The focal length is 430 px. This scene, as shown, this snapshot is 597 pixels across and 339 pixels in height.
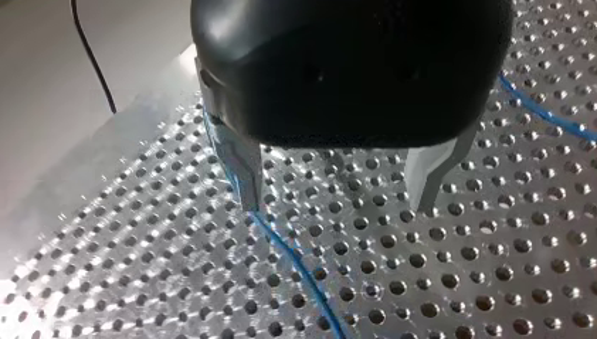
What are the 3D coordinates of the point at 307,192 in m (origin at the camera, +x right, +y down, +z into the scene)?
(0.006, 0.015, 0.286)

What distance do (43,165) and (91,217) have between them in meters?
0.08

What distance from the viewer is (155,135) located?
34.7 cm

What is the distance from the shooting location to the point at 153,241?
29.2 cm

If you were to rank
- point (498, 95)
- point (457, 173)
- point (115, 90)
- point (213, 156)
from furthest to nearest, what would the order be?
point (115, 90), point (213, 156), point (498, 95), point (457, 173)

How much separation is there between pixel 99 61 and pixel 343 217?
29.8 centimetres

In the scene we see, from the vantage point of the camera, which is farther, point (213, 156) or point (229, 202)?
point (213, 156)

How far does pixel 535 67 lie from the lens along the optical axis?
0.30m

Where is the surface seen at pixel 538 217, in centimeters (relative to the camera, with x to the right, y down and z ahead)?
(13.6, 2.7, 24.4)

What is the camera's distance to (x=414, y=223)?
25.7 cm

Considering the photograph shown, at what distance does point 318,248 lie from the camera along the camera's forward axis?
262 millimetres

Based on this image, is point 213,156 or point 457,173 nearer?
point 457,173

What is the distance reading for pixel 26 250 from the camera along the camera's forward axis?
1.026 ft

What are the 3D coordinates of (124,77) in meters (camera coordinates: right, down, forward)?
(-0.159, -0.084, 0.399)

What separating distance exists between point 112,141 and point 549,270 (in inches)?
12.64

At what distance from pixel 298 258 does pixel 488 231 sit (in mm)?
113

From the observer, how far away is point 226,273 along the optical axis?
0.27 meters

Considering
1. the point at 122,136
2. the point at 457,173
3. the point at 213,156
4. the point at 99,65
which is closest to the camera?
the point at 457,173

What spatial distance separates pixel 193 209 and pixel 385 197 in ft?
0.43

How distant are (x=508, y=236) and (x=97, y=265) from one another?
0.26 metres

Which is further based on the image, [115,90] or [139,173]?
[115,90]

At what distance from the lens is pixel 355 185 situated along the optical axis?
0.28 metres

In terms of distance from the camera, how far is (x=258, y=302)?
0.25 metres
